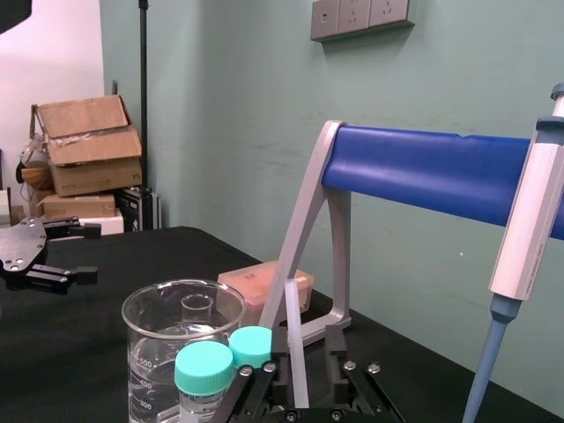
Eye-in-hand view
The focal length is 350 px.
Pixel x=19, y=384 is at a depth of 33.6 cm.
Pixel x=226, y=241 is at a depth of 132.9 cm.
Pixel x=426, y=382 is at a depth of 38.5 cm.
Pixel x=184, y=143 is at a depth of 151.5 cm.
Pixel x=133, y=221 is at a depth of 174.9 cm.
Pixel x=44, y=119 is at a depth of 156.2 cm.
